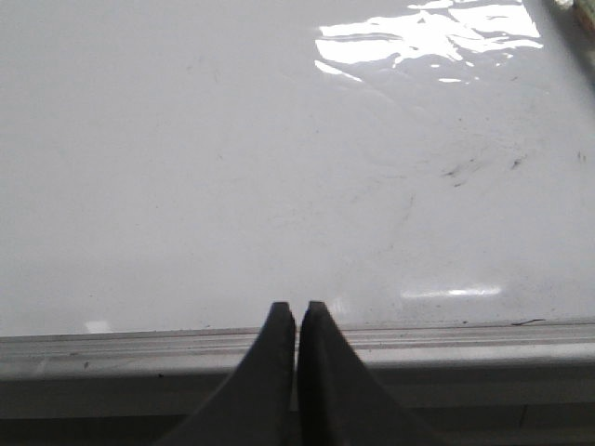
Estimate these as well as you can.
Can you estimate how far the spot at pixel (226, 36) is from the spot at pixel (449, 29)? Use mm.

116 mm

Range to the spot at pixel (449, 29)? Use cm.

24.1 cm

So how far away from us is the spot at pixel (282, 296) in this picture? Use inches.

8.2 in

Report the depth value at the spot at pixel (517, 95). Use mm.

232 mm

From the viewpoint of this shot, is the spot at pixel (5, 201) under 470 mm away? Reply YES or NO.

YES

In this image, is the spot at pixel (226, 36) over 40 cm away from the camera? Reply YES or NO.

NO

